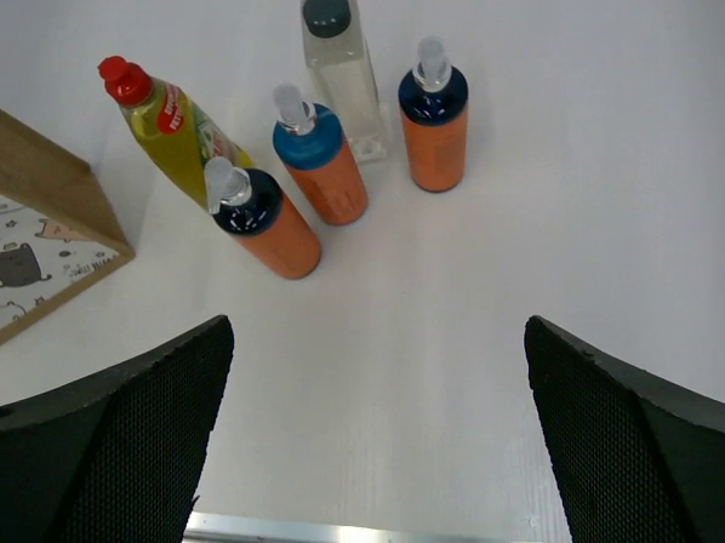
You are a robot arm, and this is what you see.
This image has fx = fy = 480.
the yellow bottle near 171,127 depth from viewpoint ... 0.363 metres
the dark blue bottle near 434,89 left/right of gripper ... Right
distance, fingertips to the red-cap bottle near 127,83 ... 0.290 metres
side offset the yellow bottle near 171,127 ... Left by 0.162 metres
